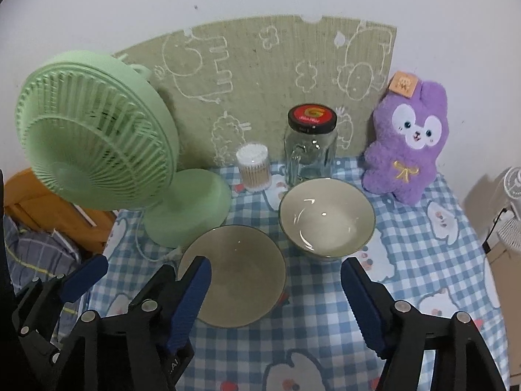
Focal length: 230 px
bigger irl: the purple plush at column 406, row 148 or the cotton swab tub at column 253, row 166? the purple plush
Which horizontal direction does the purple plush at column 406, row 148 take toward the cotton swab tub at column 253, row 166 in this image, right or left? left
